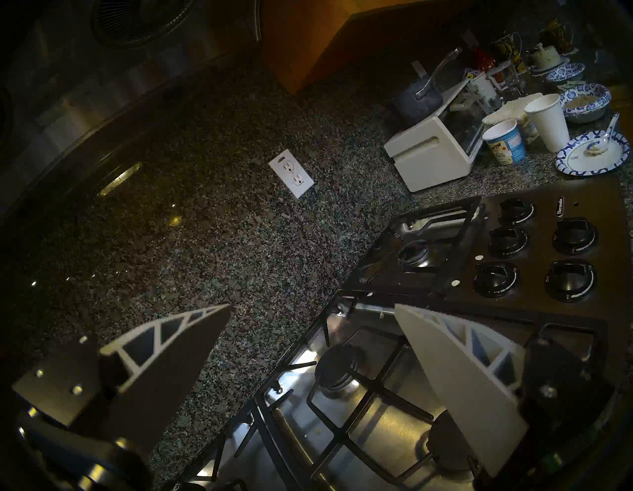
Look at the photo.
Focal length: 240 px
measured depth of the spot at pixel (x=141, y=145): 0.448 m
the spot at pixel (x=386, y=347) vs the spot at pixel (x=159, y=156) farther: The spot at pixel (x=159, y=156)
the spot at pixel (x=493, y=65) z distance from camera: 1.013 m
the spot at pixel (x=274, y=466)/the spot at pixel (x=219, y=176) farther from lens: The spot at pixel (x=219, y=176)
